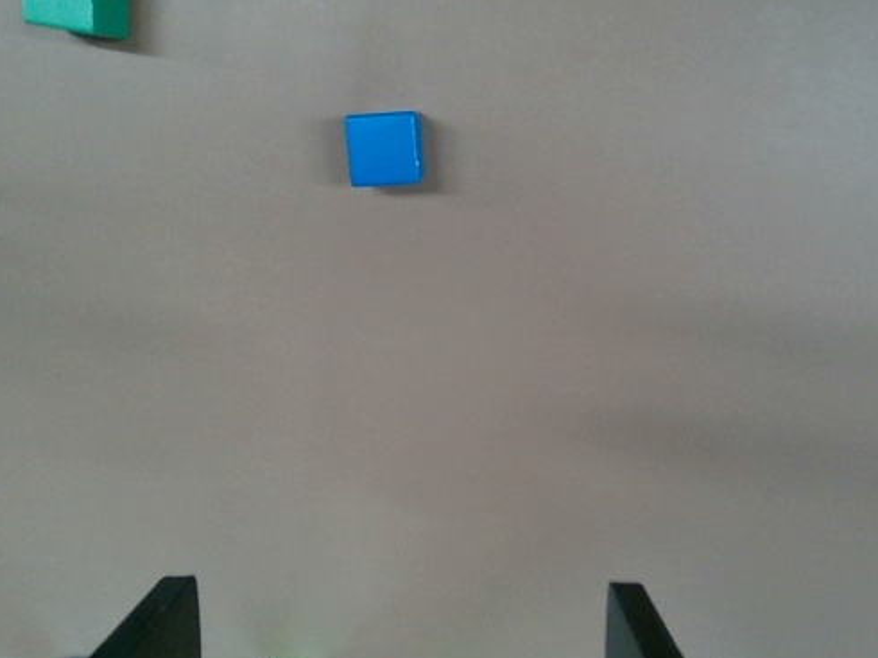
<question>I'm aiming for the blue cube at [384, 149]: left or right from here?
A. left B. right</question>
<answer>A</answer>
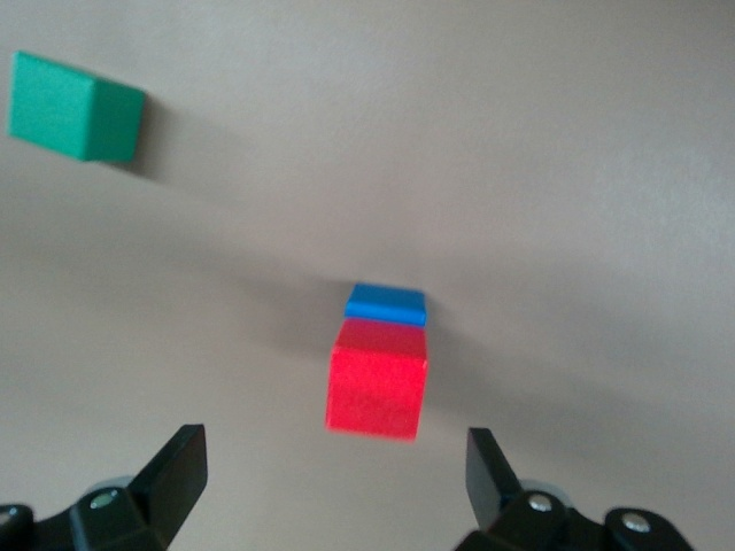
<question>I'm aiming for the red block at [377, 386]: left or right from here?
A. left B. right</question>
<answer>B</answer>
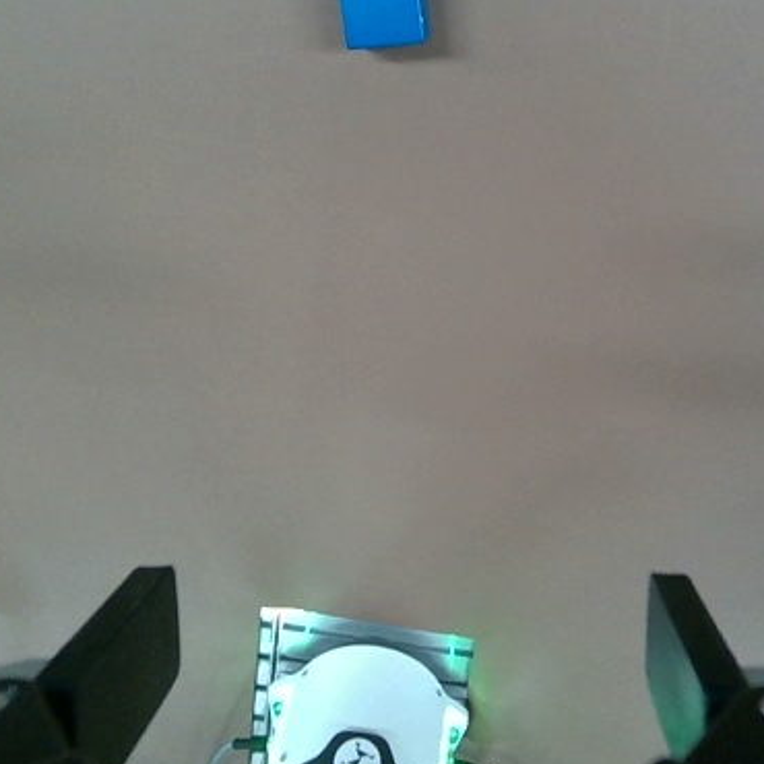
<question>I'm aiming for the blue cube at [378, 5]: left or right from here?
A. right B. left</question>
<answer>B</answer>
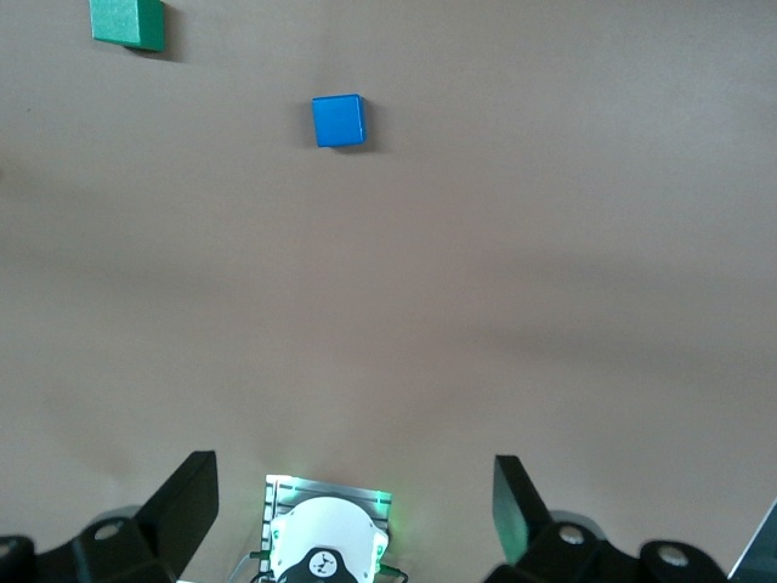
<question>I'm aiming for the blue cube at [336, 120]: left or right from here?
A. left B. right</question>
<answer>A</answer>
